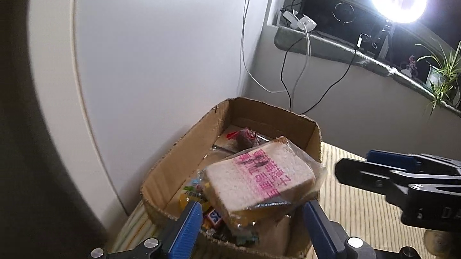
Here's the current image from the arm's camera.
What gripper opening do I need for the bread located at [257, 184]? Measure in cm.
Approx. 11.0 centimeters
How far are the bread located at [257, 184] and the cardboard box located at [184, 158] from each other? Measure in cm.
Approx. 10.9 centimeters
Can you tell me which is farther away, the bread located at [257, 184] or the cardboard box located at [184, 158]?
The cardboard box
